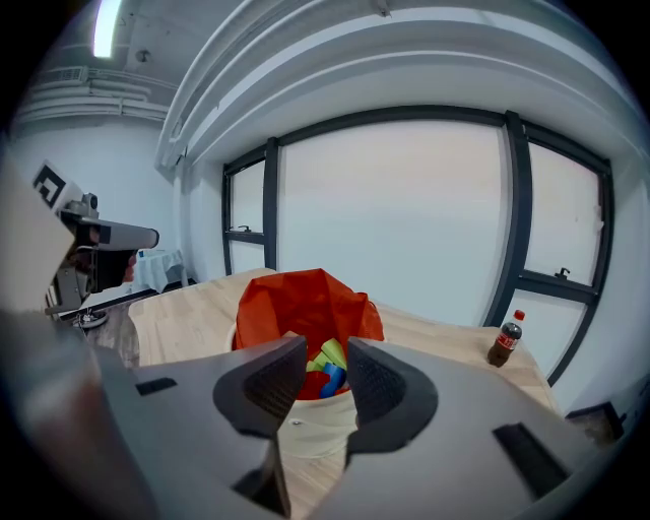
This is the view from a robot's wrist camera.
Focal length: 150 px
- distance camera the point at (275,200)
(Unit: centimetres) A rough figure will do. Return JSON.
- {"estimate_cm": 124}
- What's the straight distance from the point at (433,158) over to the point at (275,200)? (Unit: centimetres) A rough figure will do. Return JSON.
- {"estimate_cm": 119}
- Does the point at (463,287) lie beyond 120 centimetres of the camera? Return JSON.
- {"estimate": false}
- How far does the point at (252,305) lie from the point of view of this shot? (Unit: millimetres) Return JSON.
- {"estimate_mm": 162}
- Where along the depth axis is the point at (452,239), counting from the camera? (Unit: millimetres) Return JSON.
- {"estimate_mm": 694}
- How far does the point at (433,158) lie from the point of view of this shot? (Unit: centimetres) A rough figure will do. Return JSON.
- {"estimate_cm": 65}
